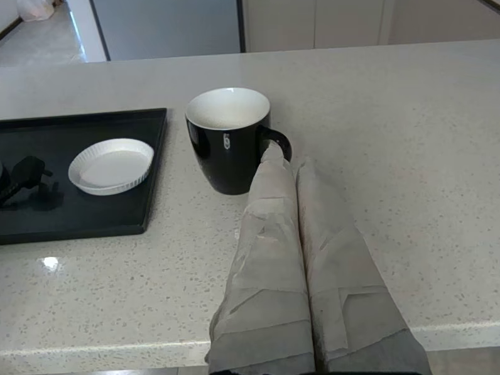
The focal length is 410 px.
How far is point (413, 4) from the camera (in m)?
1.47
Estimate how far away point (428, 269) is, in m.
0.34
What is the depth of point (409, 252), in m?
0.36
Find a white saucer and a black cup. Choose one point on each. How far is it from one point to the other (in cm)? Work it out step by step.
White saucer: pixel (108, 170), depth ~ 44.9 cm
Black cup: pixel (239, 104), depth ~ 42.0 cm
Difference in the image plane ~ 16.1 cm
Depth difference = 44.9 - 42.0 = 2.9 cm
Distance = sqrt(difference in the image plane**2 + depth difference**2) = sqrt(16.1**2 + 2.9**2) = 16.4 cm
